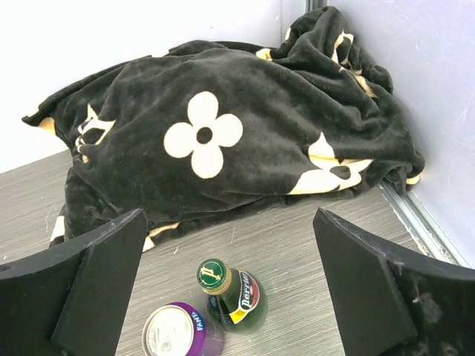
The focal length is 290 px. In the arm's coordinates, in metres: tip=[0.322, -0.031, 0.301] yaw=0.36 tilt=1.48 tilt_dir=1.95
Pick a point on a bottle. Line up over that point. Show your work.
Bottle: pixel (236, 294)
Where the gripper would land: (270, 309)
Offset right in the image ≈ -0.023 m
Offset up in the image ≈ -0.004 m
Image right, in the arm's axes = (cos(yaw), sin(yaw)) = (cos(0.36), sin(0.36)) = (0.936, 0.352)
Image up, in the arm's axes = (-sin(yaw), cos(yaw)) = (-0.352, 0.936)
Move = offset right · image right + offset up · image up = -0.023 · (0.936, 0.352) + (-0.004) · (-0.352, 0.936) = (-0.020, -0.012) m
Target = tip + move = (0.322, -0.031) + (-0.020, -0.012) = (0.302, -0.043) m
Distance to move = √((-0.020)² + (-0.012)²) = 0.023 m
Already lined up (within 0.02 m)? 0.023 ≥ 0.02, so no
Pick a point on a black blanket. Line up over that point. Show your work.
Black blanket: pixel (202, 135)
Where the gripper would land: (270, 309)
Offset right in the image ≈ -0.068 m
Offset up in the image ≈ 0.202 m
Image right, in the arm's axes = (cos(yaw), sin(yaw)) = (cos(0.36), sin(0.36)) = (0.936, 0.352)
Image up, in the arm's axes = (-sin(yaw), cos(yaw)) = (-0.352, 0.936)
Move = offset right · image right + offset up · image up = -0.068 · (0.936, 0.352) + 0.202 · (-0.352, 0.936) = (-0.135, 0.165) m
Target = tip + move = (0.322, -0.031) + (-0.135, 0.165) = (0.187, 0.134) m
Distance to move = √((-0.135)² + 0.165²) = 0.213 m
Already lined up (within 0.02 m)? 0.213 ≥ 0.02, so no
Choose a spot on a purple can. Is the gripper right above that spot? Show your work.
Purple can: pixel (177, 330)
Where the gripper would land: (270, 309)
Offset right in the image ≈ -0.089 m
Offset up in the image ≈ -0.029 m
Image right, in the arm's axes = (cos(yaw), sin(yaw)) = (cos(0.36), sin(0.36)) = (0.936, 0.352)
Image up, in the arm's axes = (-sin(yaw), cos(yaw)) = (-0.352, 0.936)
Move = offset right · image right + offset up · image up = -0.089 · (0.936, 0.352) + (-0.029) · (-0.352, 0.936) = (-0.073, -0.058) m
Target = tip + move = (0.322, -0.031) + (-0.073, -0.058) = (0.249, -0.089) m
Distance to move = √((-0.073)² + (-0.058)²) = 0.093 m
Lined up (within 0.02 m)? 0.093 ≥ 0.02, so no
